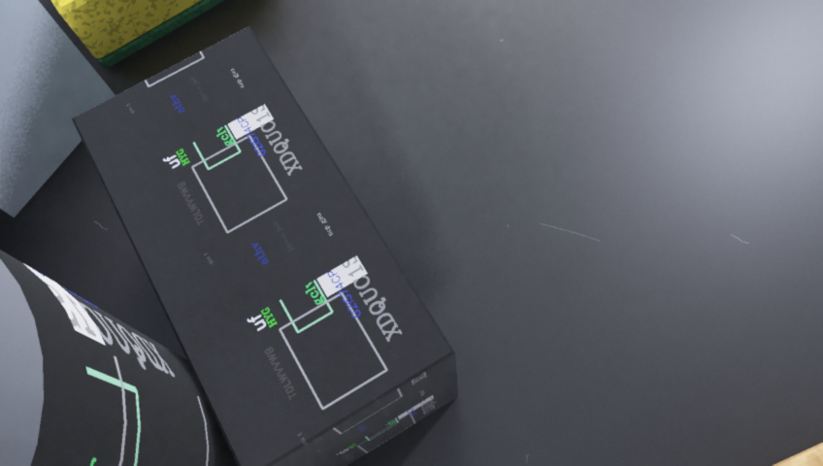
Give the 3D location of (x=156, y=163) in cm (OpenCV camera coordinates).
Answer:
(-7.4, -2.0, 21.8)

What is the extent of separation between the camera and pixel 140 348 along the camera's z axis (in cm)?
16.6

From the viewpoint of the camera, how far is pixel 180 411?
171 mm

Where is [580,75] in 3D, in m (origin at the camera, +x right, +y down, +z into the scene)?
(0.068, -0.064, 0.301)

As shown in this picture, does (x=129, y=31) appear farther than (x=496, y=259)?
Yes

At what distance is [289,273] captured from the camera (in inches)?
7.96

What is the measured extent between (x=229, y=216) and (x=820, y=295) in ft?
0.67

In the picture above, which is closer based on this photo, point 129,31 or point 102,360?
point 102,360

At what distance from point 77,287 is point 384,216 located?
120mm

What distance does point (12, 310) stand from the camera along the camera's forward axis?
112 mm

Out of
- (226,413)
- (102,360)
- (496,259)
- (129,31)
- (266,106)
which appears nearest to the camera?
(102,360)

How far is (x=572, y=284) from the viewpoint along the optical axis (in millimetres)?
269

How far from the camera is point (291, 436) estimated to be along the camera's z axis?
0.19 m

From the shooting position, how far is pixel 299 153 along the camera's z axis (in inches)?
8.48

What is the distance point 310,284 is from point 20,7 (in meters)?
0.14

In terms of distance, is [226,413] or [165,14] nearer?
[226,413]

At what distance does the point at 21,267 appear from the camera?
0.13 meters

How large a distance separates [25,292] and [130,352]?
3.9 centimetres

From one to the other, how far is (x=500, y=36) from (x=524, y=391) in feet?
0.48

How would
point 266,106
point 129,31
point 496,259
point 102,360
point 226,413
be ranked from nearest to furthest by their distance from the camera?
point 102,360 → point 226,413 → point 266,106 → point 496,259 → point 129,31

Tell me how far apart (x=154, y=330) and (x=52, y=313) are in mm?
152

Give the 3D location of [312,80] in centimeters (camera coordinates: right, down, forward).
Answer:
(-4.1, -6.3, 30.9)

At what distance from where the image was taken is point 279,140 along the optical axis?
8.57 inches
